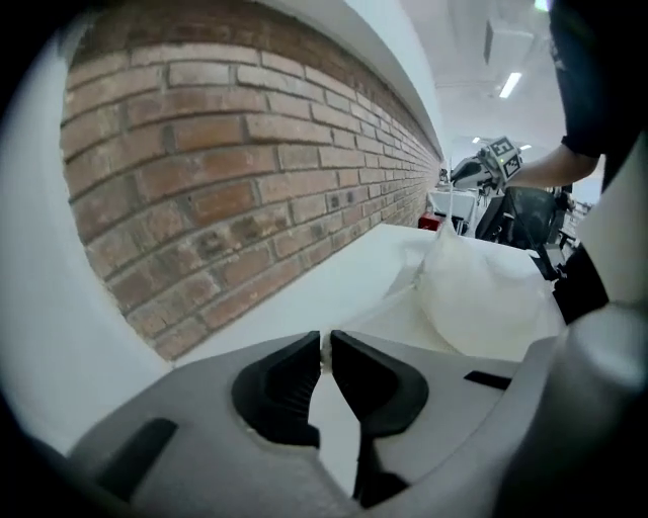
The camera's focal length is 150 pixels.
Prompt: How far is the point at (313,230) from where the picture was taken?
a) 32.4 in b) 15.0 in
Response: b) 15.0 in

Prompt: I'm wondering how far the point at (326,314) is from the point at (299,326).
a) 1.0 in b) 0.5 in c) 0.2 in d) 2.1 in
Response: d) 2.1 in

Prompt: is the point at (326,314) behind the point at (213,205) depth-wise
a) No b) Yes
Response: b) Yes

Prompt: Out of the point at (431,200) and the point at (246,127), which one is the farther away?
a) the point at (431,200) b) the point at (246,127)
Response: a) the point at (431,200)

Prompt: Find the depth of the point at (212,251).
a) 25.6 in b) 44.2 in c) 8.6 in d) 14.8 in
Response: c) 8.6 in

